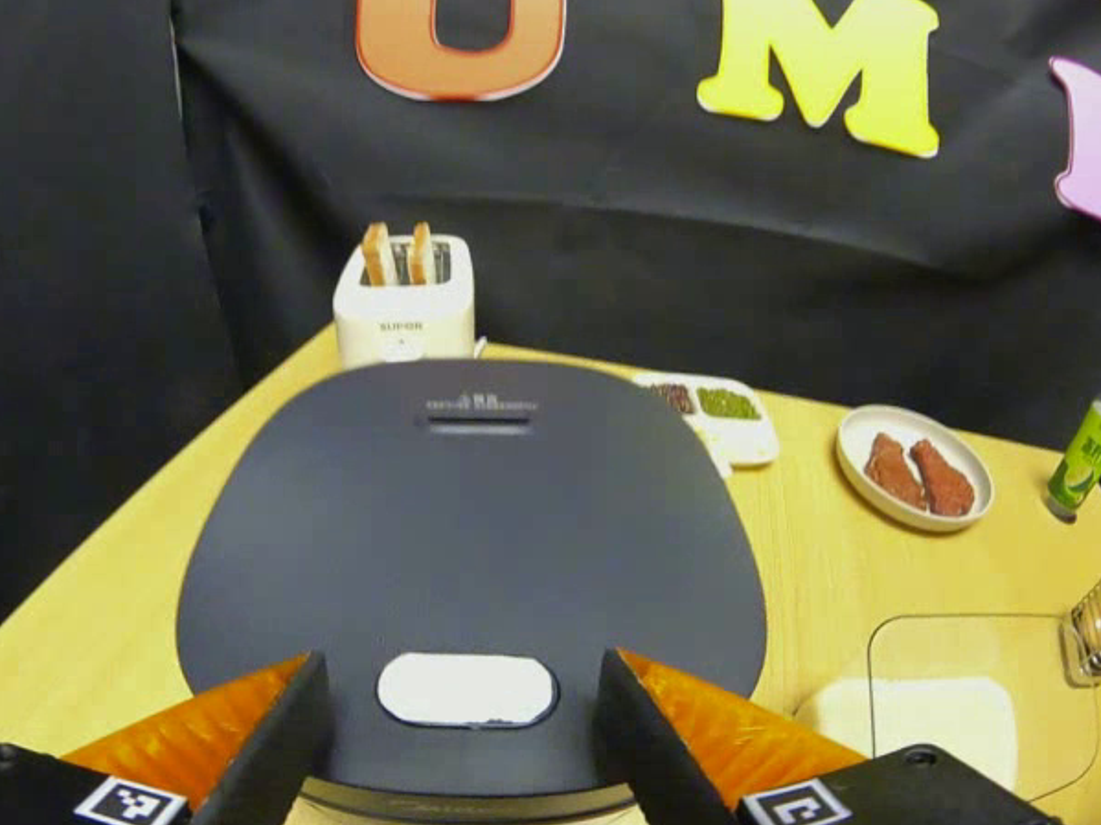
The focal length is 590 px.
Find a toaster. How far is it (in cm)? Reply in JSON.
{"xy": [405, 296], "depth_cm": 45.7}
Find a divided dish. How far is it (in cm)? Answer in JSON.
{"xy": [725, 408], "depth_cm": 57.6}
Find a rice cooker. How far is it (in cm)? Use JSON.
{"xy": [475, 541], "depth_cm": 19.6}
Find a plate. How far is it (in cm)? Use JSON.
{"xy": [914, 467], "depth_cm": 49.2}
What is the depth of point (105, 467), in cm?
73.3
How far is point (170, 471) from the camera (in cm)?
49.4
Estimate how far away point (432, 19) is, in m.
0.579
